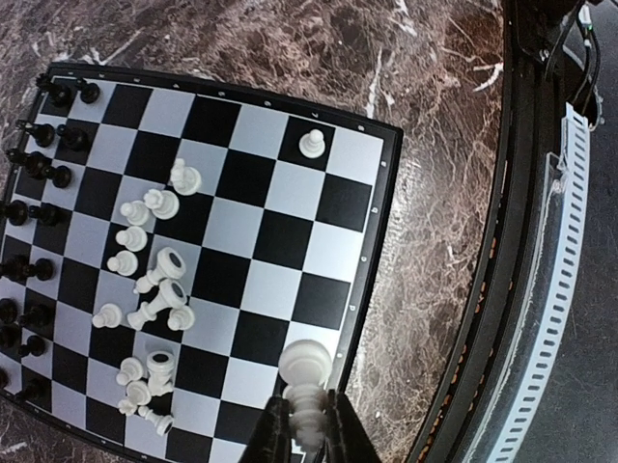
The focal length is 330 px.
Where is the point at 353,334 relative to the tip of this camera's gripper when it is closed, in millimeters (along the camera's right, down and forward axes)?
(31, 10, 109)

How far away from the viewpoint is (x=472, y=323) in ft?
0.76

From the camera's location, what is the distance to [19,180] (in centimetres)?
18.3

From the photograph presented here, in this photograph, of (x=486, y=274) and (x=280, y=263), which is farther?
(x=486, y=274)

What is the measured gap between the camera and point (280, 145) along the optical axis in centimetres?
20.3

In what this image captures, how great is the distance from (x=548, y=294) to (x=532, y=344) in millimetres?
46

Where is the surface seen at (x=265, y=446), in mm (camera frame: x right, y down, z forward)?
(-8, 48, 63)

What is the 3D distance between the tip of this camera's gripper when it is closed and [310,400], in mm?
10

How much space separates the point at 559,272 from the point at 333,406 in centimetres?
27.4

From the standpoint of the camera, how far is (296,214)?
0.662 feet

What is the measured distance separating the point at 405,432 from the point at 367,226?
0.17 meters

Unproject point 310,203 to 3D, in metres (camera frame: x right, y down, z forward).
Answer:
(0.006, -0.018, 0.203)

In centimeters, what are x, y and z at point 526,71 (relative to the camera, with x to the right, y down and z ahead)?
(22.2, -15.8, 24.6)

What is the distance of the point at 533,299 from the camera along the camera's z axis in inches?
9.02

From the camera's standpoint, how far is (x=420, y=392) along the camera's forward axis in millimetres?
221

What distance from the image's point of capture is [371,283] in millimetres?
205

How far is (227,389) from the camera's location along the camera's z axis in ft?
0.63

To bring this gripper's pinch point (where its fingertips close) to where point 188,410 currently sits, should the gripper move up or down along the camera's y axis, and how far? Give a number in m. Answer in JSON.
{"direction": "down", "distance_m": 0.063}

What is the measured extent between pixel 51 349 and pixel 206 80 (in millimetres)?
219

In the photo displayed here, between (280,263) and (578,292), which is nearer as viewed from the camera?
(280,263)

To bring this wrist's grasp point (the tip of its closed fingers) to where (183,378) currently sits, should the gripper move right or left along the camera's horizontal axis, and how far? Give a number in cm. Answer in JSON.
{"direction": "left", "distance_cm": 7.7}

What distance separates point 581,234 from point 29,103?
51.7 centimetres

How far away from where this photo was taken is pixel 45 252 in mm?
183

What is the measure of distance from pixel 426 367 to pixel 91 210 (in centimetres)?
26.1
